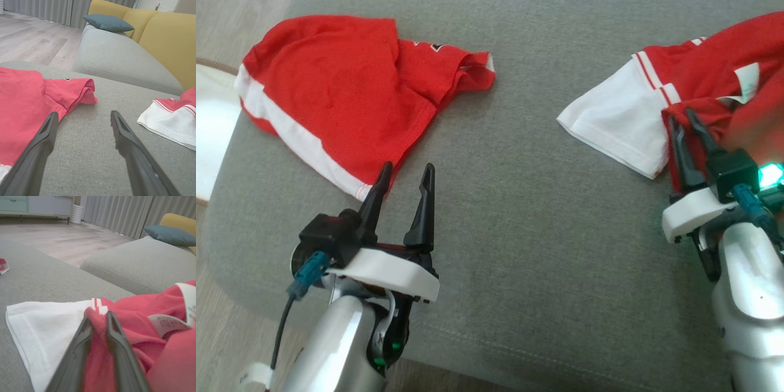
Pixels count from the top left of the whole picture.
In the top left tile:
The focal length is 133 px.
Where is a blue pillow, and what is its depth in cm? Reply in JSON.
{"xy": [108, 23], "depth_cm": 147.2}
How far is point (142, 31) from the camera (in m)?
1.447
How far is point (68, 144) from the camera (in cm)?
20.0
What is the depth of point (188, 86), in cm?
67.3
